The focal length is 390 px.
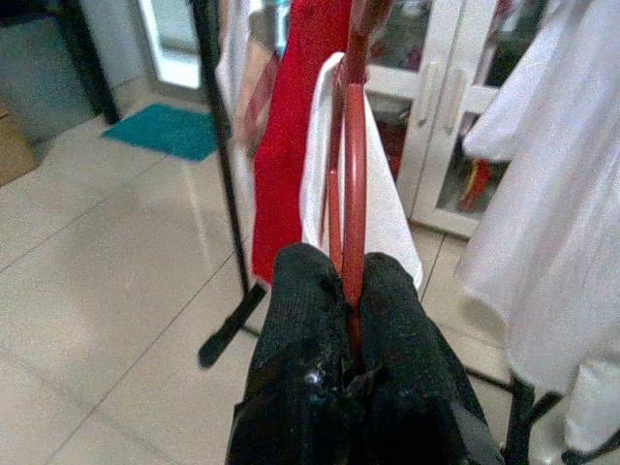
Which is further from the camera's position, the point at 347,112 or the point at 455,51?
the point at 455,51

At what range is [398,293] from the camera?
0.250ft

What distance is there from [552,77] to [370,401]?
0.54 m

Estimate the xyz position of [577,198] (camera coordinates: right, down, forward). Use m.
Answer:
(0.318, -0.033, 0.456)

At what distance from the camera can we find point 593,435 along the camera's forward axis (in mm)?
504

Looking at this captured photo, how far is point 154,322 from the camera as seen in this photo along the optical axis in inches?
37.29

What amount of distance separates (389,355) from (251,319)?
0.93 metres

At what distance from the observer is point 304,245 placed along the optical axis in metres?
0.09

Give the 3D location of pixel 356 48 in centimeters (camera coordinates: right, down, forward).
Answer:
(1.1, -4.0, 8.8)

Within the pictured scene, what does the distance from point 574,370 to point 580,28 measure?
0.41 metres

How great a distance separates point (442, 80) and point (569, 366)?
650mm

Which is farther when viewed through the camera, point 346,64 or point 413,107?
point 413,107

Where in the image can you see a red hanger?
(354, 166)

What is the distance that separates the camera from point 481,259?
606 mm

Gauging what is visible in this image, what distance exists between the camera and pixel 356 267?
0.264 feet

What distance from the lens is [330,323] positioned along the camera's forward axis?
0.07 m

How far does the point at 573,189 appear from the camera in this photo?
1.514 feet

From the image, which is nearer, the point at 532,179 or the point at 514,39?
the point at 532,179
